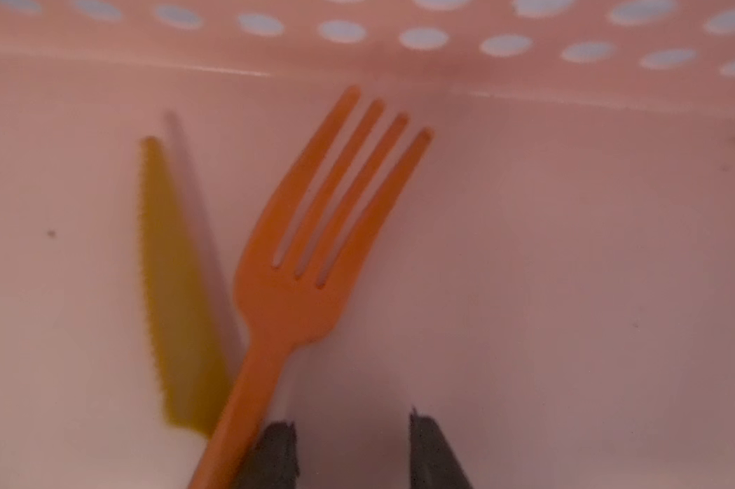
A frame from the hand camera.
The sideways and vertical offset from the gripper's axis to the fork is 10 millimeters left and 25 millimeters up.
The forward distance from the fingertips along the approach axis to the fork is 12 millimeters.
